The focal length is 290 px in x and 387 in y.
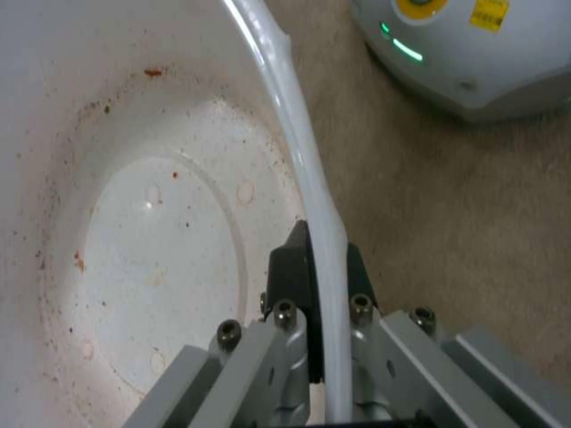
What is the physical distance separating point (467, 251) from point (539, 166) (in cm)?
17.1

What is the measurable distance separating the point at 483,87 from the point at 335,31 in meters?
0.373

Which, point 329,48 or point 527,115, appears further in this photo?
point 329,48

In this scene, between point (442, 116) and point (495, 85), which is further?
point (442, 116)

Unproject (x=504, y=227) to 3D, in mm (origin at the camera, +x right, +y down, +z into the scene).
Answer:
(431, 17, 567)

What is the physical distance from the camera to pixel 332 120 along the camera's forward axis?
2.348 feet

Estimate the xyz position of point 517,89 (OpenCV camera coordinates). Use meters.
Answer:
(0.348, -0.142, 0.431)

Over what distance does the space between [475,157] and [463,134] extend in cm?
4.2

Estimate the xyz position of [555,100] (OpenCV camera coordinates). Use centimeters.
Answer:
(43.5, -13.9, 46.3)

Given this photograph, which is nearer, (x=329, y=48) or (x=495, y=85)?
(x=495, y=85)

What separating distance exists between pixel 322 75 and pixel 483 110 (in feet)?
1.186

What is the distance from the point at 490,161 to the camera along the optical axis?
0.576 metres

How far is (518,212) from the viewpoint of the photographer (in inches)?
21.93

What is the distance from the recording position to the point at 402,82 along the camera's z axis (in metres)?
0.621

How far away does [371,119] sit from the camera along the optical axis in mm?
675

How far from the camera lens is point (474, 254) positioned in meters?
0.586

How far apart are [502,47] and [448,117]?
0.691ft

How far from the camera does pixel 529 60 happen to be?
0.392 metres

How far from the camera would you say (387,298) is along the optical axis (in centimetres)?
65.4

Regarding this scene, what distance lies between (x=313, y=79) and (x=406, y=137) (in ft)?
0.836

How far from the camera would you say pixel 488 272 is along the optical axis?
0.577 meters
